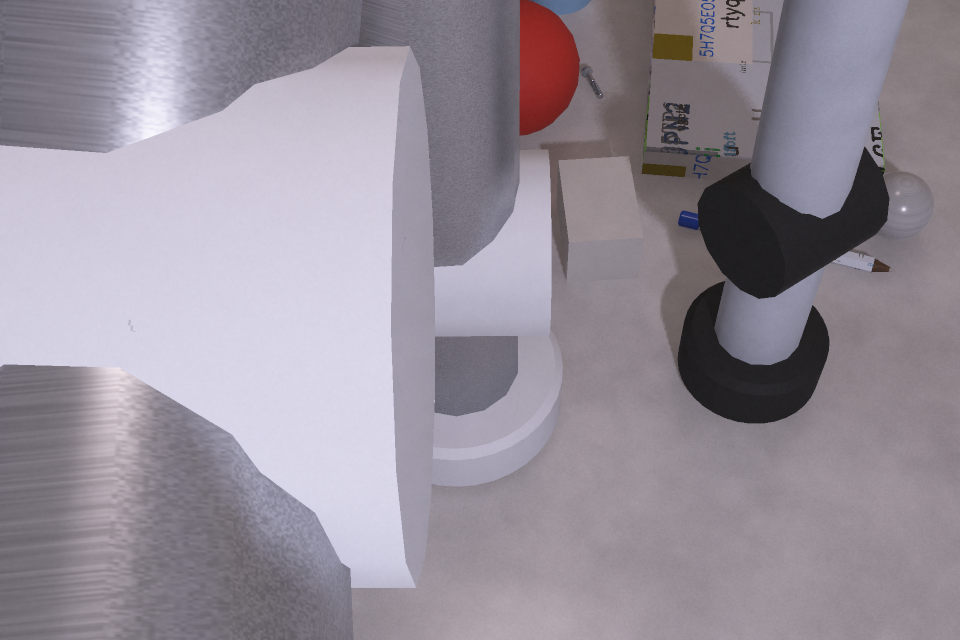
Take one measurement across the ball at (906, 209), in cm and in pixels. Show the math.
Real size ≈ 3.7 cm
Edge pixels: (904, 239), (910, 173)
Size in the image = √((910 − 904)² + (239 − 173)²) = 66 px
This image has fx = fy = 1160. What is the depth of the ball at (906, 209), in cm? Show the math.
Depth = focal length × real size ÷ size in the image = 1160 × 3.7 ÷ 66 = 65.0 cm
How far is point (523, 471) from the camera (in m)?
0.586
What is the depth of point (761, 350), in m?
0.568
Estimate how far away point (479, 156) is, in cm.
42.1
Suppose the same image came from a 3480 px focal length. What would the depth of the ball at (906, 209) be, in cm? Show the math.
Depth = focal length × real size ÷ size in the image = 3480 × 3.7 ÷ 66 = 195.1 cm
